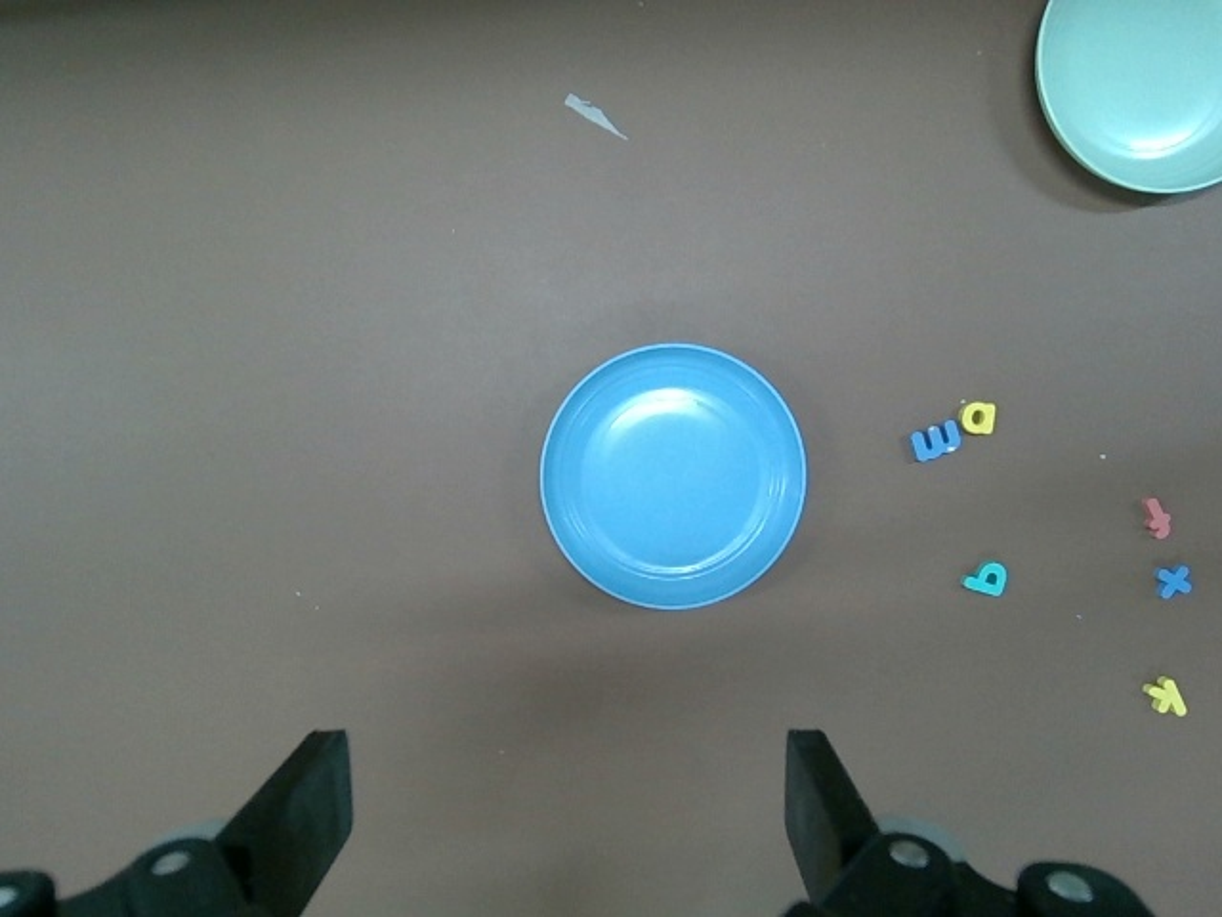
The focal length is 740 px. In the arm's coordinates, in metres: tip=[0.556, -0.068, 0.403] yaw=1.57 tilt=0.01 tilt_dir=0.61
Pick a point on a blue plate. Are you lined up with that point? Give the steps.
Blue plate: at (673, 469)
Spot straight below the gripper: (600, 496)
Offset right in the image ~ 0.056 m
Offset up in the image ~ 0.019 m
Image right, in the arm's axes = (cos(yaw), sin(yaw)) = (cos(1.57), sin(1.57)) = (0.001, 1.000)
Image up, in the arm's axes = (-sin(yaw), cos(yaw)) = (-1.000, 0.001)
Move = offset right * image right + offset up * image up = 0.056 * (0.001, 1.000) + 0.019 * (-1.000, 0.001) = (-0.019, 0.056) m
Target = tip + move = (0.556, -0.068) + (-0.019, 0.056) = (0.537, -0.012) m
Length of the move = sqrt((-0.019)**2 + 0.056**2) = 0.059 m
Lined up (within 0.02 m)? 0.059 >= 0.02, so no
